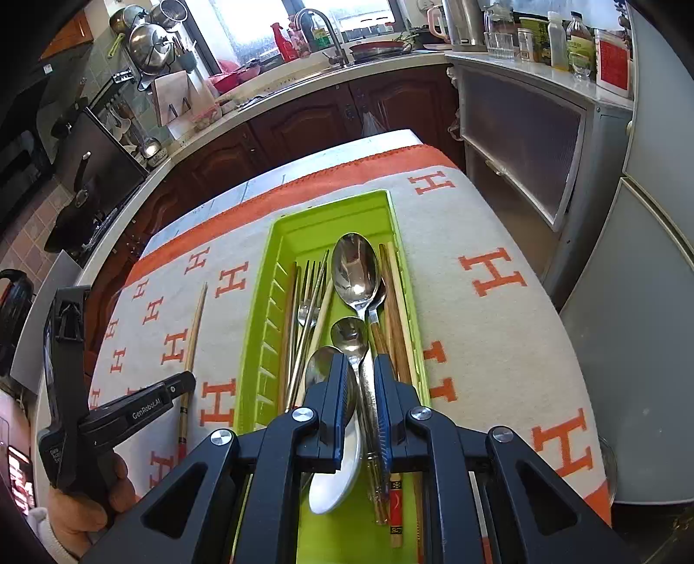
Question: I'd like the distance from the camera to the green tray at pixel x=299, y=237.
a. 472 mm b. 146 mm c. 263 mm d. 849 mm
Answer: c

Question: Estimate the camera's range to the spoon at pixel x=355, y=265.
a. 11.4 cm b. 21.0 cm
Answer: b

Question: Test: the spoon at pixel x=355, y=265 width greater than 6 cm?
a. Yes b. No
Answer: b

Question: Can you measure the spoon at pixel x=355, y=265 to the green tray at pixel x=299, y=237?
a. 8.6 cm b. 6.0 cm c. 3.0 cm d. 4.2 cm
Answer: a

